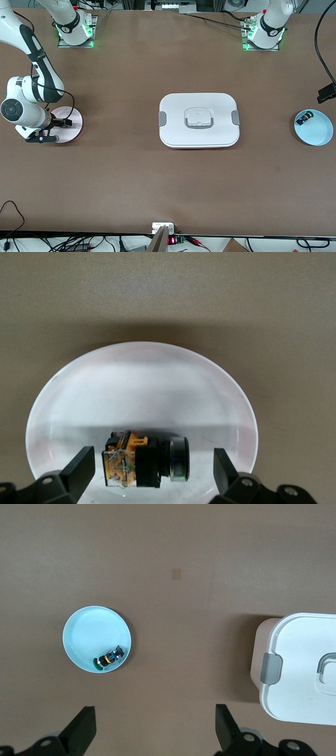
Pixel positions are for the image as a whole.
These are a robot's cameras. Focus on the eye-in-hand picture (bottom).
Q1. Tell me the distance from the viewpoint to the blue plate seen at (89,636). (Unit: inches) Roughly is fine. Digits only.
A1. 22

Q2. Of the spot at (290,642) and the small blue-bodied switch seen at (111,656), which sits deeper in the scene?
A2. small blue-bodied switch seen at (111,656)

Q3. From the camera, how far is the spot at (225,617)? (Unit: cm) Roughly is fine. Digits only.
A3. 55

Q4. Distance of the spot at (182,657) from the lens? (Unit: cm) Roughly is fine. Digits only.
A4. 57

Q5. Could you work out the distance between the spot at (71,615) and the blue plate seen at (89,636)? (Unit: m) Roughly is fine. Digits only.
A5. 0.08

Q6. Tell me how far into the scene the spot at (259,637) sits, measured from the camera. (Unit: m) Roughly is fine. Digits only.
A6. 0.51

